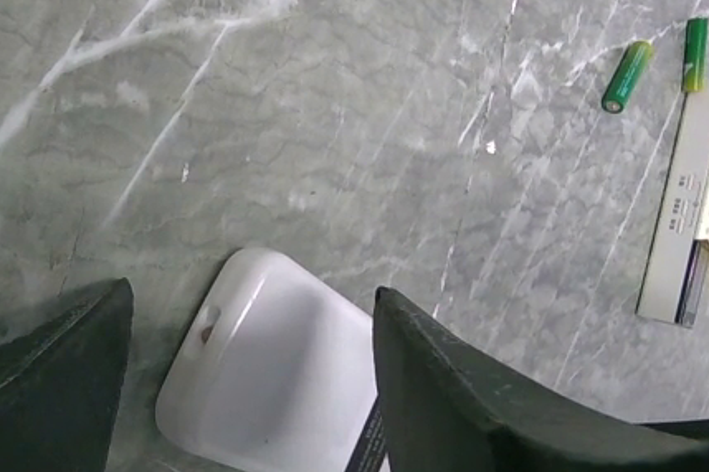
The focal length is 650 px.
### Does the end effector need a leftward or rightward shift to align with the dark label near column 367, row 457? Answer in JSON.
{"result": "right"}

